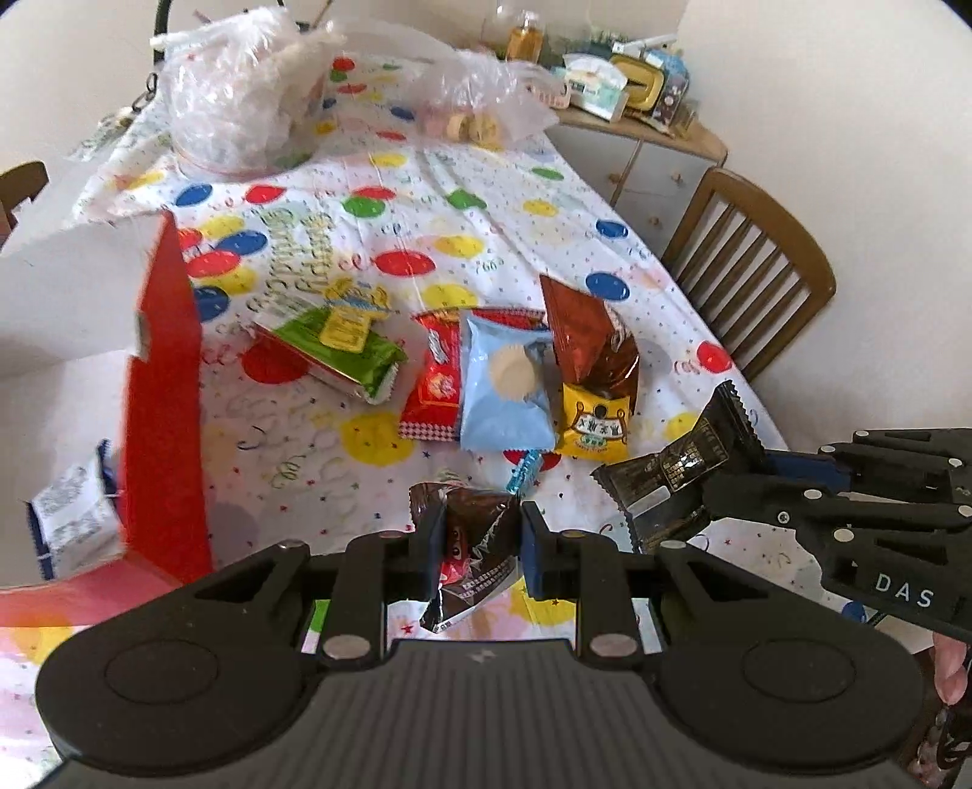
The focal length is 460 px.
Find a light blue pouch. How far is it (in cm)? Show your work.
Pixel: (504, 396)
Endpoints: (508, 327), (508, 449)
Apparent span = 449 - 327 = 122 px
Actual span ≈ 7.8 cm
Distance = focal length · actual span / apparent span = 460 · 7.8 / 122 = 29.4 cm
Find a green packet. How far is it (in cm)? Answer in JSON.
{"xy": [291, 321], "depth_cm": 29.2}
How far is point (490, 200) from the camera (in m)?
0.487
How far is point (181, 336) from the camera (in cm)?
22.8
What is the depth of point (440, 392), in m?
0.283
